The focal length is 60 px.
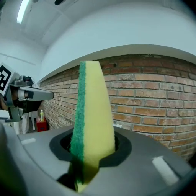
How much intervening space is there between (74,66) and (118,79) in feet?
1.911

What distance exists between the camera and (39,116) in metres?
1.233

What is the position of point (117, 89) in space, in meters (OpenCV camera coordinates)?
(0.145, -0.061, 0.423)

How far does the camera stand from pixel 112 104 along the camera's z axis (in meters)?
0.429

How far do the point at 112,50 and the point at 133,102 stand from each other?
0.392 m

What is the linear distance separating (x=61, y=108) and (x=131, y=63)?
92.3cm

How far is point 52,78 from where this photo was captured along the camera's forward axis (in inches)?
37.74

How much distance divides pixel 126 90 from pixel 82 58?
0.459 meters

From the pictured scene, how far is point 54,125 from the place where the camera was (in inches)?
30.66

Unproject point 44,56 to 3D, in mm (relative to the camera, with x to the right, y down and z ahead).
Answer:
(-2113, -1650, 1422)

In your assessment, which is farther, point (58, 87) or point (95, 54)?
point (58, 87)

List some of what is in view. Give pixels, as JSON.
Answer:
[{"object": "sponge", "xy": [92, 114]}]

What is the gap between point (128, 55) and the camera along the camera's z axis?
0.390m

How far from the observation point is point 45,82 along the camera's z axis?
1.168m

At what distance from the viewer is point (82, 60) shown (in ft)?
1.578

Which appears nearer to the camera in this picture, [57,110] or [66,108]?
[66,108]

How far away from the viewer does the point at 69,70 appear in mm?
699

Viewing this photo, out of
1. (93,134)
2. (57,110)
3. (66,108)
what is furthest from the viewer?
(57,110)
